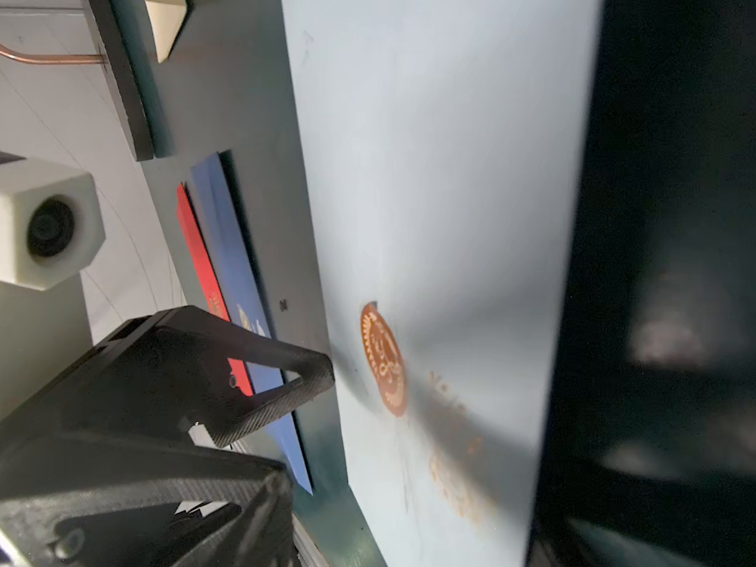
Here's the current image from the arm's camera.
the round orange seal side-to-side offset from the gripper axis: Left by 2 millimetres
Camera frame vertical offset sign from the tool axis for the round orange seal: Up
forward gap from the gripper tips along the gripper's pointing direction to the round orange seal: 37 millimetres
